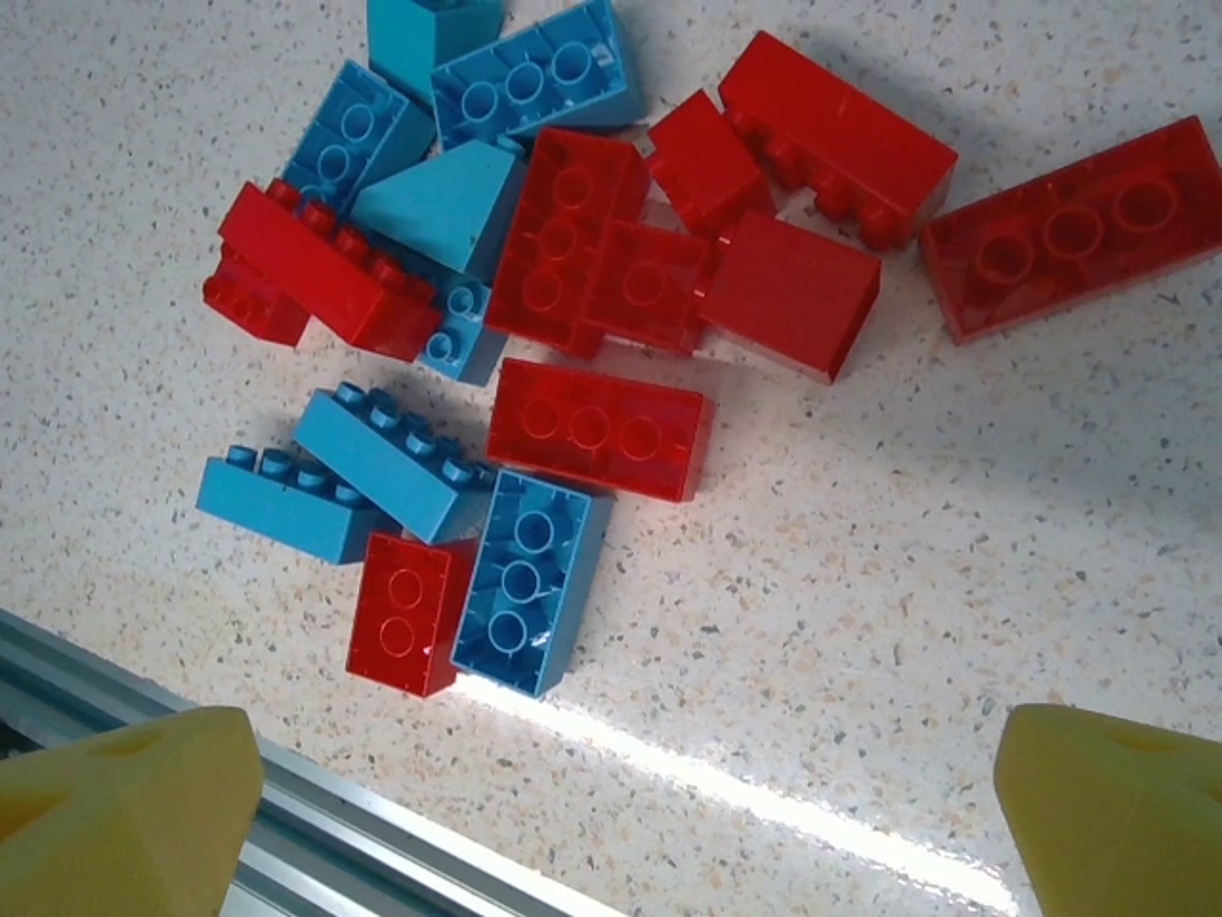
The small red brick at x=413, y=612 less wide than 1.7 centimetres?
Nope.
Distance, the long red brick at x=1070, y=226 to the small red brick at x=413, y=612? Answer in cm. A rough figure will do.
22
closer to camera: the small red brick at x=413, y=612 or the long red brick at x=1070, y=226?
long red brick
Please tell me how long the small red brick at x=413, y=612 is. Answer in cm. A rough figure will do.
5
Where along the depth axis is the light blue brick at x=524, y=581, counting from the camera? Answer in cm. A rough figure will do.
23
